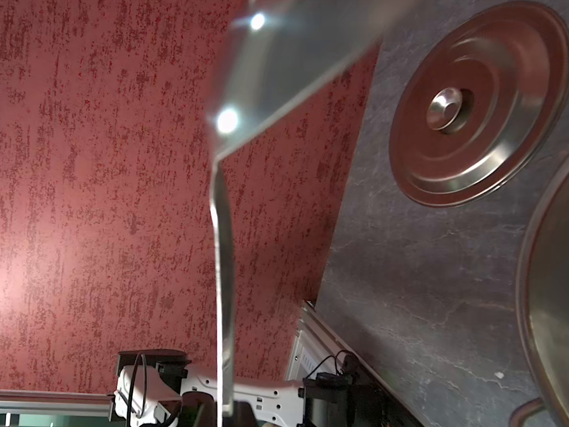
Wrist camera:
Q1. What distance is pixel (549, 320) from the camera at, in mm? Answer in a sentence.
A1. Relative to the camera, pixel (549, 320) sits at a depth of 267 mm.

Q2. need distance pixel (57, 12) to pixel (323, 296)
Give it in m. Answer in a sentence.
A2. distance from pixel (57, 12) to pixel (323, 296) is roughly 0.766 m

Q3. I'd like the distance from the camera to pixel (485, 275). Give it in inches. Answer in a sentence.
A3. The camera sees pixel (485, 275) at a depth of 18.6 in.

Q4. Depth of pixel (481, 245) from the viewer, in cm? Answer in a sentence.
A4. Along the camera's viewing axis, pixel (481, 245) is 48.4 cm out.

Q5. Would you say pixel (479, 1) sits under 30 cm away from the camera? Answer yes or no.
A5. No

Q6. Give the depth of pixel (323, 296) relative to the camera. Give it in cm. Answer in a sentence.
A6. Along the camera's viewing axis, pixel (323, 296) is 78.6 cm out.

